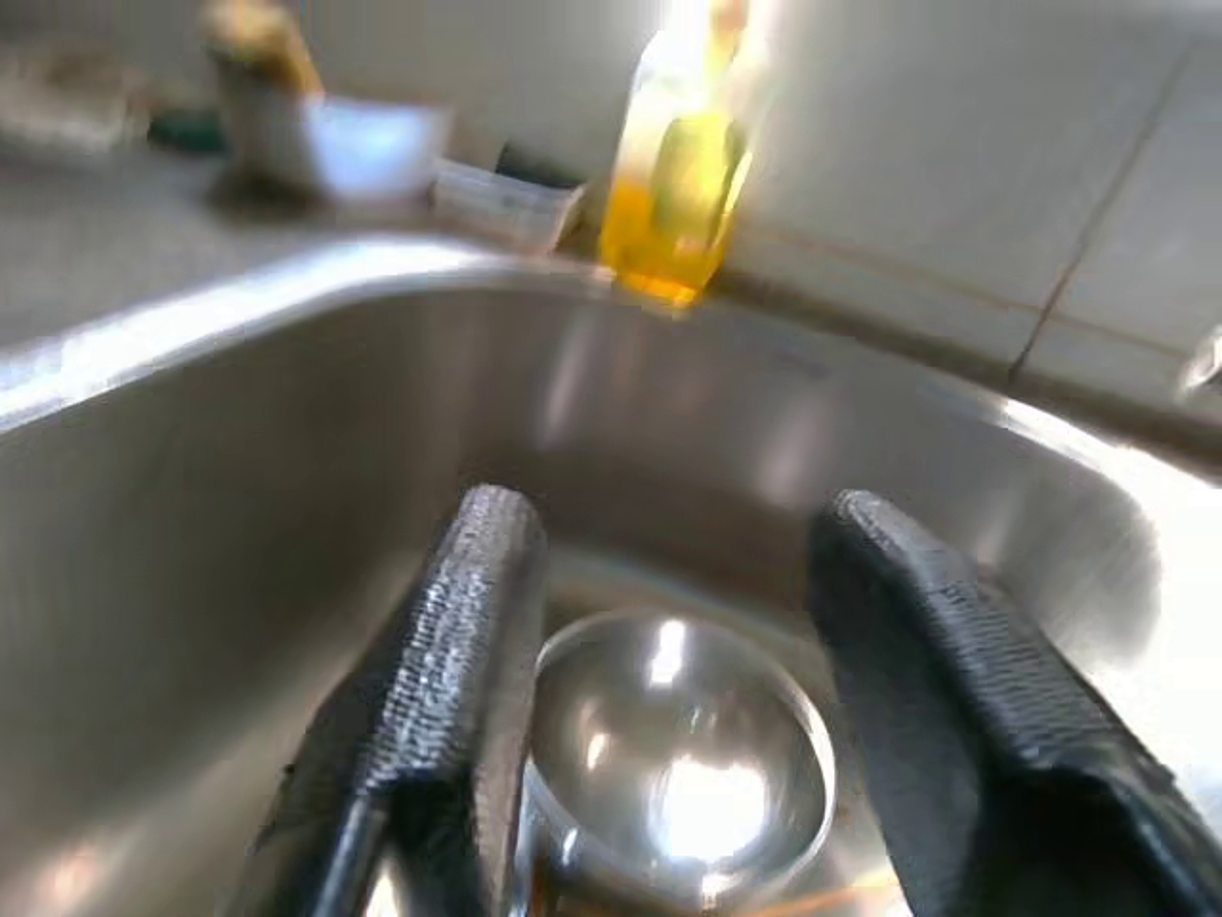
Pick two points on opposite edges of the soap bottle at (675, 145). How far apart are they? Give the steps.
True span ≈ 6.8 cm
Endpoints: (624, 134), (749, 161)
Apparent span = √((749 − 624)² + (161 − 134)²) = 128 px
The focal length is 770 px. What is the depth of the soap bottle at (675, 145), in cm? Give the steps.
Distance from the camera = focal length × true span / apparent span = 770 × 6.8 / 128 = 40.9 cm
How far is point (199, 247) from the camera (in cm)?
34.1
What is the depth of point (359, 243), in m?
0.383
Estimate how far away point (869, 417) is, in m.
0.415
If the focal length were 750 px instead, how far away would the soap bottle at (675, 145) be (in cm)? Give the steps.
Distance from the camera = focal length × true span / apparent span = 750 × 6.8 / 128 = 39.8 cm
